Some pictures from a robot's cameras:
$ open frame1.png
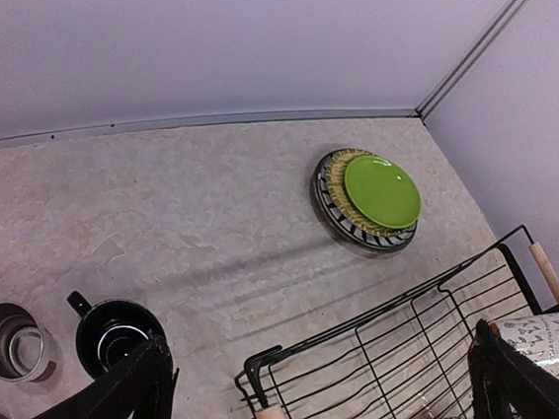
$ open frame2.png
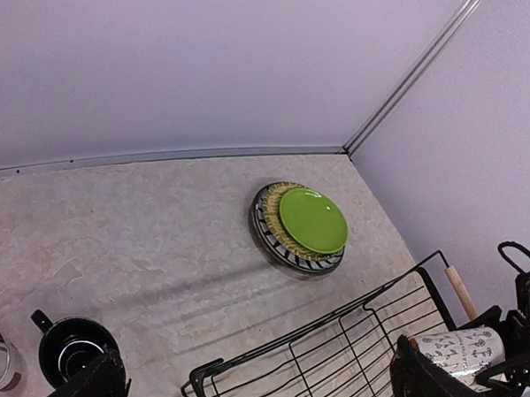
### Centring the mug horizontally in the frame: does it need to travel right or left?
right

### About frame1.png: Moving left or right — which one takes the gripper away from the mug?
right

